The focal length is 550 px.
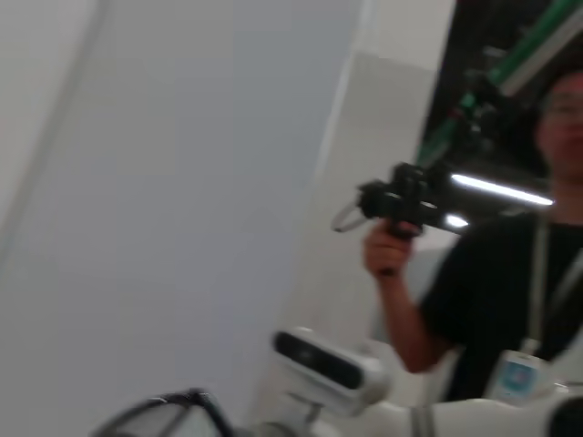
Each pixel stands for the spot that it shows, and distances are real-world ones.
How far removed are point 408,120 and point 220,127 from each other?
37.20 inches

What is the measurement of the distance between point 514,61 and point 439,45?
178.2cm

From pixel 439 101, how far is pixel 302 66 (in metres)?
3.600

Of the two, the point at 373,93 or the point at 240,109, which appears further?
the point at 373,93

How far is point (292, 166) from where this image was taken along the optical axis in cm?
78.8

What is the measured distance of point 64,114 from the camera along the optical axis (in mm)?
771

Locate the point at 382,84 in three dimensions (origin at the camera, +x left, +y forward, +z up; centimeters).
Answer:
(-28.2, 162.6, 40.0)

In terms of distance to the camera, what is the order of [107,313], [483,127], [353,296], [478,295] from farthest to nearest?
[353,296] → [483,127] → [478,295] → [107,313]

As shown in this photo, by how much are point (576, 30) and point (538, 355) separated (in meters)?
2.652

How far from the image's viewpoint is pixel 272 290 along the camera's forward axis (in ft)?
2.472

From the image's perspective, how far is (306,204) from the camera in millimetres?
779

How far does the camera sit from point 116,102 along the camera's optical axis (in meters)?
0.780

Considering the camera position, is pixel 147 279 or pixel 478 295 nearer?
pixel 147 279

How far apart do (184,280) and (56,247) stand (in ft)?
0.565

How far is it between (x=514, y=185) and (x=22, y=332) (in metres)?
4.361

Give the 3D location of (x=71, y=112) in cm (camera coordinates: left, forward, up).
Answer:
(29.5, 77.2, 15.0)

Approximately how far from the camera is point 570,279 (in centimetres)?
84.6

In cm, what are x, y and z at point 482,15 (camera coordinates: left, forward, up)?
(-126.5, 360.3, 132.1)

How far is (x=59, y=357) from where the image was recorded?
0.713m

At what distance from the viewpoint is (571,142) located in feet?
2.950

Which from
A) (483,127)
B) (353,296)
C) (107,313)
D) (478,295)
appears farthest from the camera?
(353,296)

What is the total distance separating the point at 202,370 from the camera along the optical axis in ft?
2.397

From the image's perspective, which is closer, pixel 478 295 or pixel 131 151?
pixel 131 151
